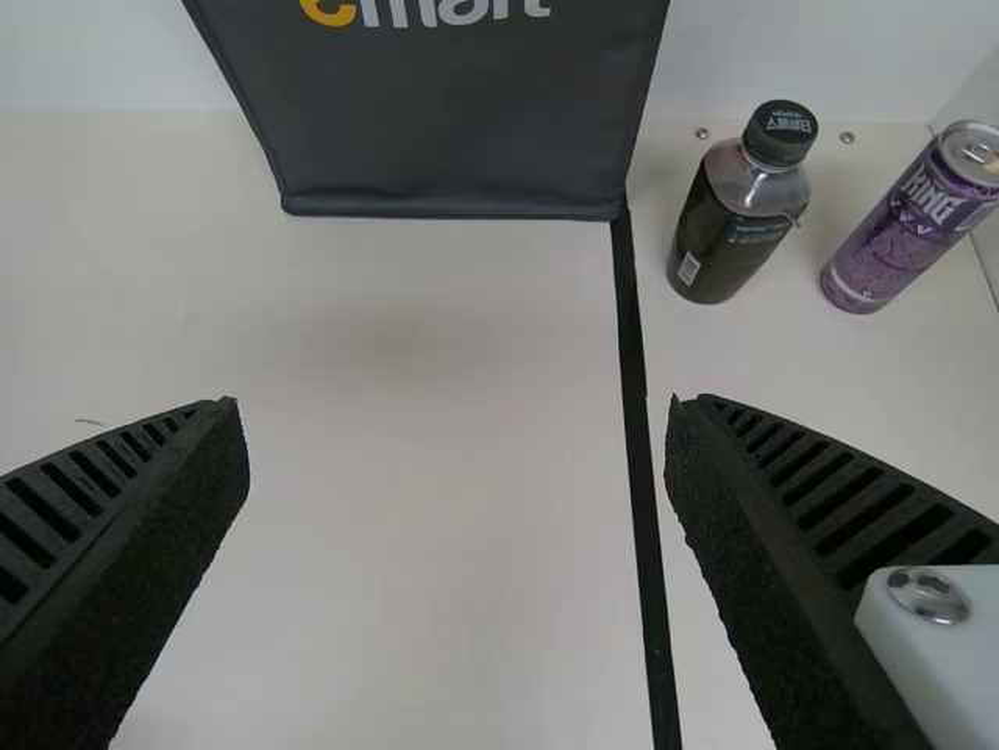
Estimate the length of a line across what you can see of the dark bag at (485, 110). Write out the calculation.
Actual span ≈ 29.4 cm
Endpoints: (242, 110), (640, 110)
Span in pixels = 640 − 242 = 398 px
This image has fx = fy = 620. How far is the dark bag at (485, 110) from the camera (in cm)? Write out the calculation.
Distance = focal length × actual span ÷ span in pixels = 620 × 29.4 ÷ 398 = 45.8 cm
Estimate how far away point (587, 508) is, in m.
0.44
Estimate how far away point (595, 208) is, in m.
0.54
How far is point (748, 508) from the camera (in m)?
0.08
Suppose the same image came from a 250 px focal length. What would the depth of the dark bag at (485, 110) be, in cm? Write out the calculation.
Distance = focal length × actual span ÷ span in pixels = 250 × 29.4 ÷ 398 = 18.5 cm
